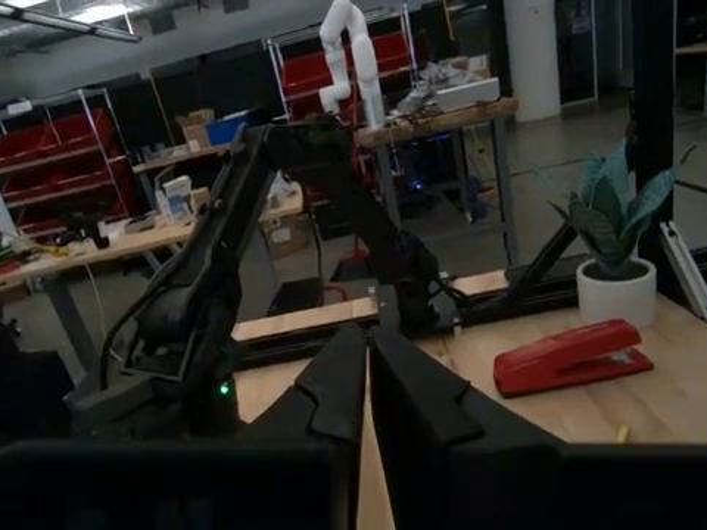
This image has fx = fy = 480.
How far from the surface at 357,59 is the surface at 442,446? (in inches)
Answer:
Roughly 92.2 inches.
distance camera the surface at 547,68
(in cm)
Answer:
Roughly 486.1 centimetres.
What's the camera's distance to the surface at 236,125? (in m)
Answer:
Roughly 4.168 metres.
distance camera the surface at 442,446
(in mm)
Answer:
Roughly 63 millimetres.
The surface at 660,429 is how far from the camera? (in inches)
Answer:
Roughly 19.5 inches.
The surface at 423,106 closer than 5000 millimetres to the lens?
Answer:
Yes.
